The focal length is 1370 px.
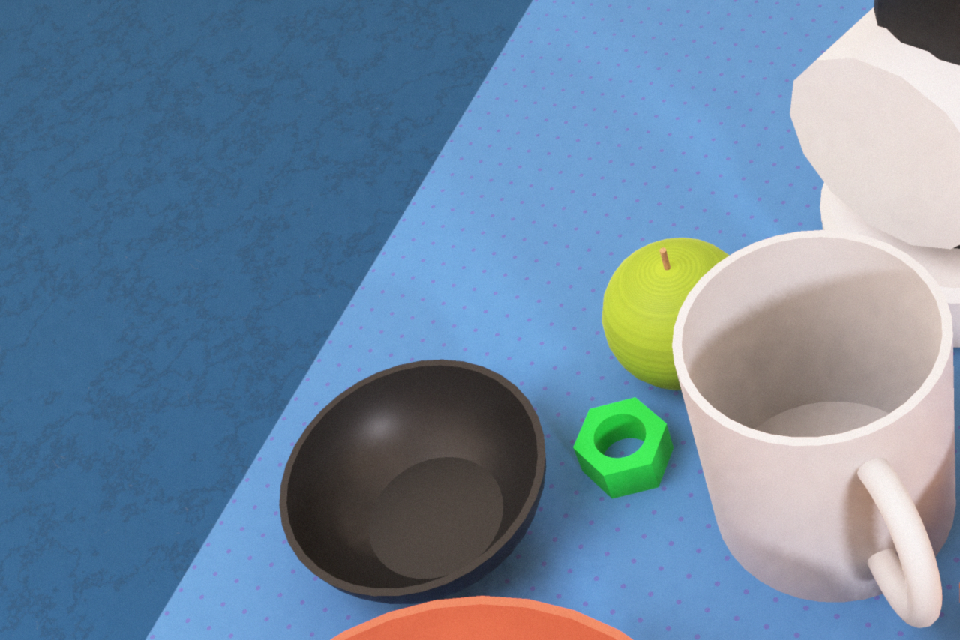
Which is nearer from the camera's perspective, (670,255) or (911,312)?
(911,312)

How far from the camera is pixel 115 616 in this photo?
1.504 metres

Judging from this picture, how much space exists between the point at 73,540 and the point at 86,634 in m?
0.132

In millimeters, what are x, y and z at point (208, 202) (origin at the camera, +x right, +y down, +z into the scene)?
(-378, -164, 1910)

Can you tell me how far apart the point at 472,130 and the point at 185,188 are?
1.326 metres

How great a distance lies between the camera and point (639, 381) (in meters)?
0.560

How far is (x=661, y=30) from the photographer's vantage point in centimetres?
69.6

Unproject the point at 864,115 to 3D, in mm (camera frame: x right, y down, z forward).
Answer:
(133, -70, 472)

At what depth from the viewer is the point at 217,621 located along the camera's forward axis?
0.541 meters

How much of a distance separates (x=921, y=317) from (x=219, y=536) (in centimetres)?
29.4

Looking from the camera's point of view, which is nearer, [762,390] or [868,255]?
[868,255]

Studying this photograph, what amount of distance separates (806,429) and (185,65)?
177.4 cm

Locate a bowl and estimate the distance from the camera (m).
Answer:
[414,482], 0.554 m

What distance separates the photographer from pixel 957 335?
51.9cm

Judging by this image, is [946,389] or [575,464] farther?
[575,464]

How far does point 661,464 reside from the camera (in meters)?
0.525

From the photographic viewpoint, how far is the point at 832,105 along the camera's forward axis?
1.580 feet

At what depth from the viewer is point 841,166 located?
1.651 ft
